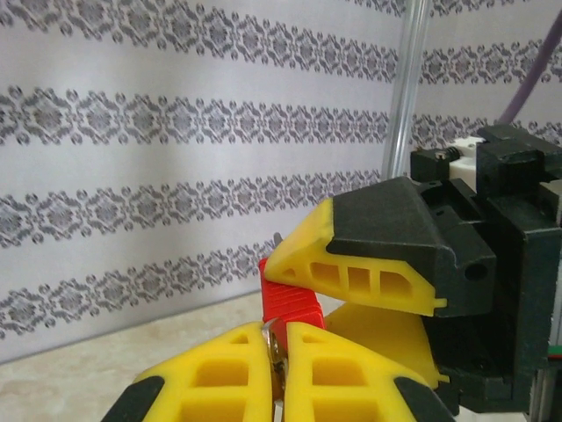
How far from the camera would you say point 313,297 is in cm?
12.3

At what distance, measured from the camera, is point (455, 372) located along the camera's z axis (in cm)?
11.2

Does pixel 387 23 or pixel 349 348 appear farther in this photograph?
pixel 387 23

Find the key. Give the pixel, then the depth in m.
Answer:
[277,356], 0.075 m

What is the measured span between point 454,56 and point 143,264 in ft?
2.371

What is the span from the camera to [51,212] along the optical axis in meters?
0.471

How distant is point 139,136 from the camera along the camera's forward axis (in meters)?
0.512

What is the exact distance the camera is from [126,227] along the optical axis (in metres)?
0.536

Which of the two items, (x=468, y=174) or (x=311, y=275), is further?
(x=468, y=174)

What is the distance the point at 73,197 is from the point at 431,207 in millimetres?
491

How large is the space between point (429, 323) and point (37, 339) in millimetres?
571

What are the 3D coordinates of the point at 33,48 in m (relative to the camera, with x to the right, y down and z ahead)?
(-0.293, -0.200, 0.415)

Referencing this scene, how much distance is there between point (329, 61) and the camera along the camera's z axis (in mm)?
671

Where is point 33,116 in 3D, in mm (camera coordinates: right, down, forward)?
(-305, -123, 432)

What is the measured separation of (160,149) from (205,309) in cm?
30.2

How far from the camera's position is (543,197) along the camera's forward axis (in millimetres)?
93

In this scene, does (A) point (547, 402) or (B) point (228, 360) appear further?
(A) point (547, 402)

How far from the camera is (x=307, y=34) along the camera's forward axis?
62.8cm
